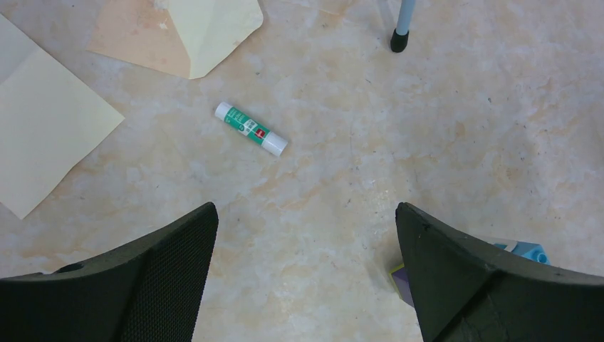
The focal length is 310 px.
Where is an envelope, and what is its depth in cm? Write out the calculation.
Position in the image: (132, 35)
Edge pixels: (91, 39), (244, 39)
Size in the image = 244 - 91 = 153 px
Real size ≈ 16.6 cm
Depth = focal length × real size / size in the image = 310 × 16.6 / 153 = 33.6 cm
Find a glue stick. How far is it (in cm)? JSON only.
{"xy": [251, 128], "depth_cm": 32.1}
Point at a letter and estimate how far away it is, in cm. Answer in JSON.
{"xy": [42, 135], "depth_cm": 31.3}
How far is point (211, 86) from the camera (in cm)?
34.1
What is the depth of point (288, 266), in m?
0.33
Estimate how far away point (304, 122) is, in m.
0.35
